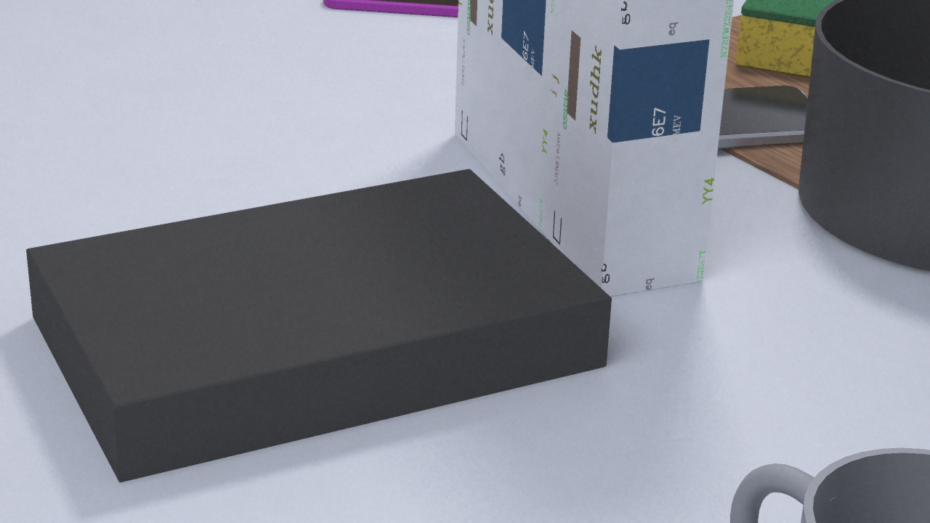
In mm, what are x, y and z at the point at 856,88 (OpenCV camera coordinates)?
(194, -86, 872)

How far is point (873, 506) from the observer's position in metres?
0.605

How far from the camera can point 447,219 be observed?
2.764 ft

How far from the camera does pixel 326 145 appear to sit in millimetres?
1001

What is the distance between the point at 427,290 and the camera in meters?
0.781

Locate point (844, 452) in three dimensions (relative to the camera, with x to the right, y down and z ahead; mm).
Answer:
(161, 81, 744)

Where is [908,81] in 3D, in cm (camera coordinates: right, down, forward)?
(25.3, -10.3, 100.3)

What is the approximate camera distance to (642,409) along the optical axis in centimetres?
76.9

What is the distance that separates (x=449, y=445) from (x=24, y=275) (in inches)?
9.82

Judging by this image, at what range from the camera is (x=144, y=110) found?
1.037 meters

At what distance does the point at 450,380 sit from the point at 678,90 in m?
0.176

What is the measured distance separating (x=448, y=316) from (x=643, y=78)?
146mm

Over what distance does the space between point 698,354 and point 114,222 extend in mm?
312

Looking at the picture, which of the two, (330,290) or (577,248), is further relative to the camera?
(577,248)

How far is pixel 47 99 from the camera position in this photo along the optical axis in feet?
3.432

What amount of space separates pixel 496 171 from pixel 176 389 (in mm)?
309

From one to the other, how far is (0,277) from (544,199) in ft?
0.900

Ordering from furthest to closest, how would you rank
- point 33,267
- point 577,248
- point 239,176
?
1. point 239,176
2. point 577,248
3. point 33,267

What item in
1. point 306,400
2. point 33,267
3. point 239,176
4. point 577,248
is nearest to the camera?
point 306,400

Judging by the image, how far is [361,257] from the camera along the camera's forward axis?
0.806m

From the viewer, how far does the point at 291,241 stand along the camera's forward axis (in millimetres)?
817

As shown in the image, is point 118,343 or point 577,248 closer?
point 118,343
